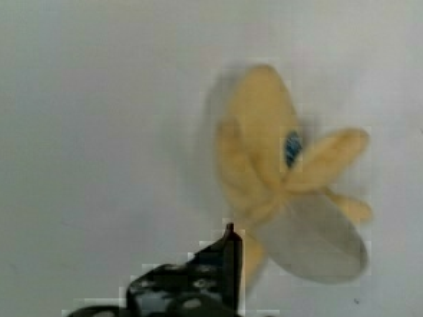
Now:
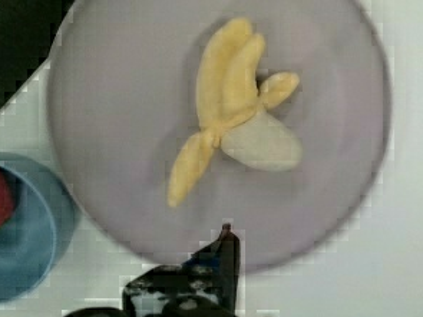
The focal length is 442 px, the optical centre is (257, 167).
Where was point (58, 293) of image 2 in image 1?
out of view
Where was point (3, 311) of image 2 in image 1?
out of view
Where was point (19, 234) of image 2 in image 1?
out of view
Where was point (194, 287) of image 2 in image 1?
on the gripper
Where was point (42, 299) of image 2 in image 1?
out of view
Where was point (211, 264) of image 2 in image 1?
on the gripper
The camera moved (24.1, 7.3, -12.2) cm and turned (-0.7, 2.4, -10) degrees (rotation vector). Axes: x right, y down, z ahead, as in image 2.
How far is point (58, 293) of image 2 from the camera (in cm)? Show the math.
In image 1: out of view, so can't triangulate
Depth by eye ~ 34.2 cm
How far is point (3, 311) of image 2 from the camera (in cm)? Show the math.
In image 1: out of view, so can't triangulate
Depth by eye ~ 34.4 cm
